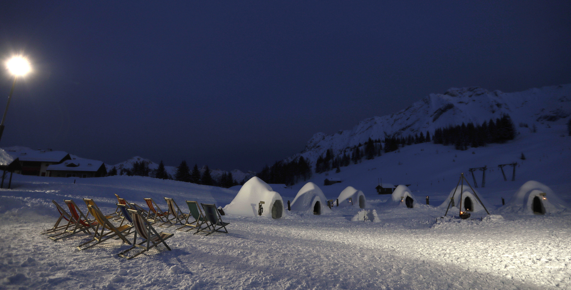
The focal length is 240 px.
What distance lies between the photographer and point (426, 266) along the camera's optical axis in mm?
5848

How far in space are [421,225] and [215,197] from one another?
868 inches

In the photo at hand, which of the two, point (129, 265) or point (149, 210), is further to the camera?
point (149, 210)

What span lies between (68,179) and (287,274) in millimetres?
33737

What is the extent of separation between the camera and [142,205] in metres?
16.8

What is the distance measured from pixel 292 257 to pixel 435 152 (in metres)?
70.3

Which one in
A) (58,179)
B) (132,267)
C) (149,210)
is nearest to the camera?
(132,267)

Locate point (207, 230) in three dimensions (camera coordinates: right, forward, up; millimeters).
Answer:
(-2814, 8773, -3084)

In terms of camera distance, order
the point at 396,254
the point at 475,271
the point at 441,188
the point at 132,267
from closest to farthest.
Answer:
the point at 132,267 < the point at 475,271 < the point at 396,254 < the point at 441,188

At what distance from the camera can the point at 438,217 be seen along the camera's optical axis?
1522 cm

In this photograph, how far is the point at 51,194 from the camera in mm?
14914

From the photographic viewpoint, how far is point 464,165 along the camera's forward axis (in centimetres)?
4969

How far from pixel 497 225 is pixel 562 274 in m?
7.52

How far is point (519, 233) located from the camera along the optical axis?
379 inches

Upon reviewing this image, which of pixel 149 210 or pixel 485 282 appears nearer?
pixel 485 282

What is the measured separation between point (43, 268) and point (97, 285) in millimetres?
1363

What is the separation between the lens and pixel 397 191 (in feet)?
79.8

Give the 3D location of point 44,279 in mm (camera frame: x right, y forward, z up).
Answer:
(-3795, 3820, -2117)

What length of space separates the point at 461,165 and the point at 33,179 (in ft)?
222

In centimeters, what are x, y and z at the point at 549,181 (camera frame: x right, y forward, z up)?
(3287, 3020, -458)

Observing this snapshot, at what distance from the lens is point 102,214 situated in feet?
17.4

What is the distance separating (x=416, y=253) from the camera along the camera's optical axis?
7168 millimetres

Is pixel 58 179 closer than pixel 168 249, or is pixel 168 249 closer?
pixel 168 249
